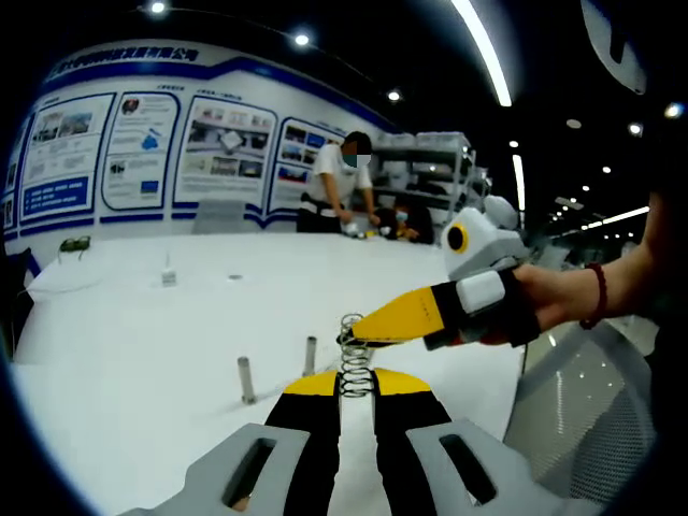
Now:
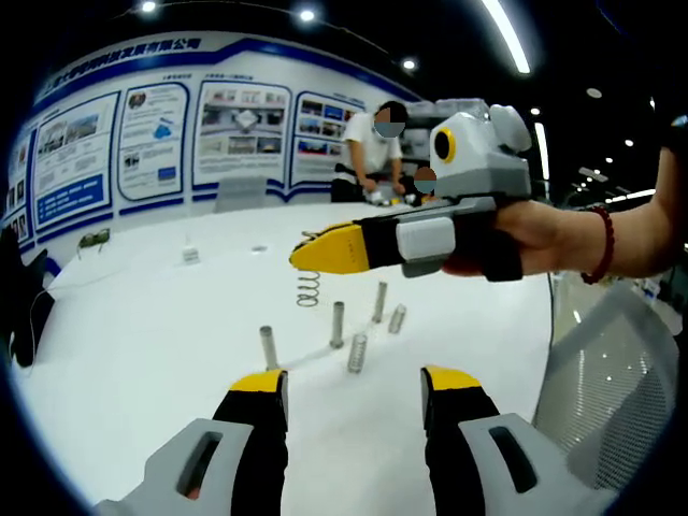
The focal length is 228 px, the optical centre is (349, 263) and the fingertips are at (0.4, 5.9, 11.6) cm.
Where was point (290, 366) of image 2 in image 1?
[267, 395]
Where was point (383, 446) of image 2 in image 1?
[366, 466]
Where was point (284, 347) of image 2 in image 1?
[259, 378]
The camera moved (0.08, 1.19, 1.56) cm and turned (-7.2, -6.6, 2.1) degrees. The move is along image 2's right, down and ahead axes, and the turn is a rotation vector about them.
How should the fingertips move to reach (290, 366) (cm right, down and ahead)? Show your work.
Match in image 1: (267, 395)
Lens distortion: too large to triangulate
Depth ~ 21.9 cm
Right of the camera ~ -6.2 cm
Down from the camera ~ 10.9 cm
From the fingertips = (right, down, depth) - fingertips = (-6.2, 10.9, 21.9) - (0.4, 5.9, 11.6) = (-6.6, 5.0, 10.3) cm
Between the fingers? no
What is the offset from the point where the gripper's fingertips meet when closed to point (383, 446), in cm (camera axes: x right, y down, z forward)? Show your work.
Match in image 1: (366, 466)
Lens distortion: too large to triangulate
Depth ~ 14.0 cm
Right of the camera ~ 2.7 cm
Down from the camera ~ 14.9 cm
From the fingertips = (right, down, depth) - fingertips = (2.7, 14.9, 14.0) - (0.4, 5.9, 11.6) = (2.3, 9.0, 2.4) cm
Between the fingers? no
